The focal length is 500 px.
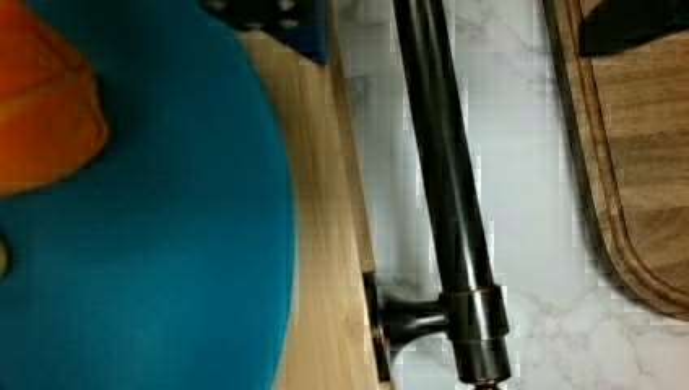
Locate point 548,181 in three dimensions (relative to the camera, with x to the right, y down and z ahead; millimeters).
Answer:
(114, -5, 292)

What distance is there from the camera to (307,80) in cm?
17.2

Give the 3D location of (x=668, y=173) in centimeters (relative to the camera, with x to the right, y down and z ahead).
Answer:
(17.2, -0.9, 27.3)

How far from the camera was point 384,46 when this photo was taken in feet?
1.017

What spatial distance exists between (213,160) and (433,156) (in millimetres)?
93

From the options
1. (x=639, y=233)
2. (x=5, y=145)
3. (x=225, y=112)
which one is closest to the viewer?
(x=5, y=145)

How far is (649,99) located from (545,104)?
0.176ft

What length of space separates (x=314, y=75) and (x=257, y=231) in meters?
0.058

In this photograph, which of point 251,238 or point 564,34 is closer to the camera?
point 251,238

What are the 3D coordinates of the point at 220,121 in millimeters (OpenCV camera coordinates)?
(-42, -22, 159)

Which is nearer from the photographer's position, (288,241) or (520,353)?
(288,241)

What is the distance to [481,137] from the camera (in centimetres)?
29.8

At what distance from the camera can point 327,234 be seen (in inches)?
6.62

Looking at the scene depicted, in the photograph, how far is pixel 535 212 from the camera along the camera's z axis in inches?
11.46

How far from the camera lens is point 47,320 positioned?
16.8 centimetres

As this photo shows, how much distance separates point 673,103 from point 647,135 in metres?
0.023

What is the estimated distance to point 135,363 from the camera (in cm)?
16.4

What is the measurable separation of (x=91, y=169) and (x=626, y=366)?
28.4 centimetres

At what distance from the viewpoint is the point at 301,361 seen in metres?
0.164

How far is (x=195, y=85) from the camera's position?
16.1 centimetres

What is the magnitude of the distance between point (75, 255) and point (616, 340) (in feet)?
0.893

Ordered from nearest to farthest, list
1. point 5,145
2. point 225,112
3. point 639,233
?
point 5,145
point 225,112
point 639,233

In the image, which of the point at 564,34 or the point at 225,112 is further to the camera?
the point at 564,34
